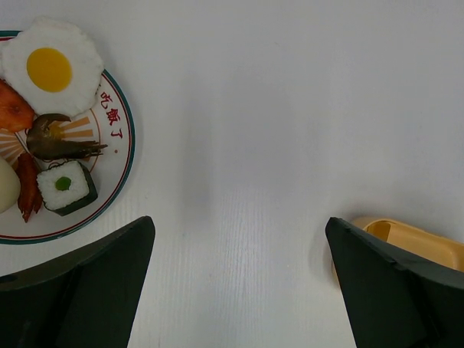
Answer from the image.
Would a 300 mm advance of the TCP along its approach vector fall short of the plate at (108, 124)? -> no
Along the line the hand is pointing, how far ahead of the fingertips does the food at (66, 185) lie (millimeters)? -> approx. 96 mm
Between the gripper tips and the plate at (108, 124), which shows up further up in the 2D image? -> the plate at (108, 124)
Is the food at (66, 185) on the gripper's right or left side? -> left
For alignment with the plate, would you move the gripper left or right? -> left
